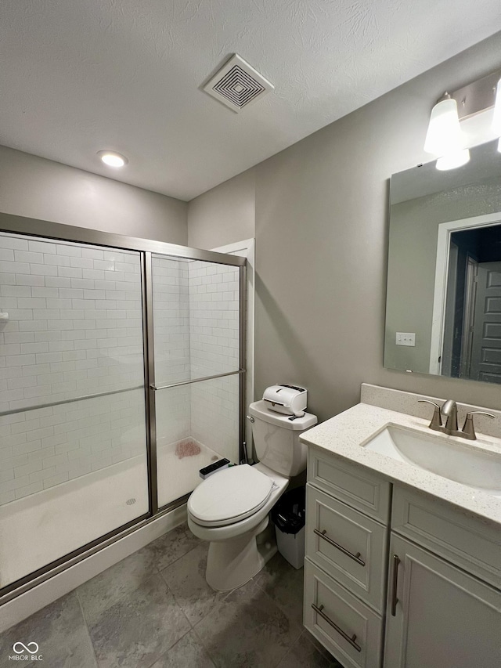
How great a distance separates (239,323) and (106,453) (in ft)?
4.67

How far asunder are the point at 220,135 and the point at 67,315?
4.99ft

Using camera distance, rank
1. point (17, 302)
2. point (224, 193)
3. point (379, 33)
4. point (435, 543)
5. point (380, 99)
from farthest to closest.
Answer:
point (224, 193), point (17, 302), point (380, 99), point (379, 33), point (435, 543)

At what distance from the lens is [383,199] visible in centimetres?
134

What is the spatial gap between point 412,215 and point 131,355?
1.81 meters

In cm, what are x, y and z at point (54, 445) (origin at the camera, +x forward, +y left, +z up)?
(196, 141, -80)

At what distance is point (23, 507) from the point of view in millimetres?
1815

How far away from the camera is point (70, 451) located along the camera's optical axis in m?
2.01

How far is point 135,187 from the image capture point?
2270 millimetres

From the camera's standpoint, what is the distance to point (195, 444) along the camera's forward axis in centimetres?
239

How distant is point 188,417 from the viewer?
2.37 m

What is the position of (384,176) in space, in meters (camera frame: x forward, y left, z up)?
(1.33, -0.65, 0.76)

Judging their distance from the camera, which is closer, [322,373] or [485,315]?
[485,315]

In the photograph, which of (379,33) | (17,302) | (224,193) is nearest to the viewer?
(379,33)

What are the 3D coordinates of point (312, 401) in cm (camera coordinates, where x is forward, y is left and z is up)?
(170, -39, -42)

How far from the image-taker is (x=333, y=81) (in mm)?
1229

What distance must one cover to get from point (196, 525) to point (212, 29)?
80.1 inches

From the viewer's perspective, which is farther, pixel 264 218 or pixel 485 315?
pixel 264 218

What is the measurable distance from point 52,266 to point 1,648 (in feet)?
6.36

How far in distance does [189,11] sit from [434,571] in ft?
6.27

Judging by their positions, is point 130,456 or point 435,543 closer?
point 435,543

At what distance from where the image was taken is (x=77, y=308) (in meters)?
1.90

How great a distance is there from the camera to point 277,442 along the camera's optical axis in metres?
1.60
